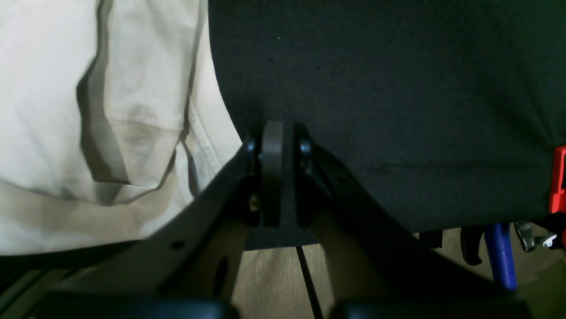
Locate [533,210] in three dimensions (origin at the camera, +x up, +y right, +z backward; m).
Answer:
(-0.043, 0.210, -0.201)

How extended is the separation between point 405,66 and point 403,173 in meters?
0.075

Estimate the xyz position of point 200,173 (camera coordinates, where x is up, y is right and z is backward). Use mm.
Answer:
(-9, -56, -164)

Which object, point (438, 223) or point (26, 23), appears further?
point (438, 223)

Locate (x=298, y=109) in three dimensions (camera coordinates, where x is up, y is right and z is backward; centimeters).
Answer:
(3.4, 1.0, -16.1)

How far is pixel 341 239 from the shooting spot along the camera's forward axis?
0.070 metres

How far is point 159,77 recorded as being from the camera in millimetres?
149

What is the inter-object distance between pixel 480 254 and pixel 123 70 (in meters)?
0.408

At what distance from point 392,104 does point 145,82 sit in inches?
6.38

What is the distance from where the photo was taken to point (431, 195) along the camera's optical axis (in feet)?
0.607

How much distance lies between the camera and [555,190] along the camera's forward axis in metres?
0.197

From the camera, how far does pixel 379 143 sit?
172 mm

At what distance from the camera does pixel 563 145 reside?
19.0cm

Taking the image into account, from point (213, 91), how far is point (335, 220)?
0.119 metres

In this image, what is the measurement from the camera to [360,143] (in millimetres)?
171

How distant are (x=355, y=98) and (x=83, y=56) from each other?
0.558 ft

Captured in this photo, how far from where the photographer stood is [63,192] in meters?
0.153

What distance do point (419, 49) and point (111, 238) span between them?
0.243 m

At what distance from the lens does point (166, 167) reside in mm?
159
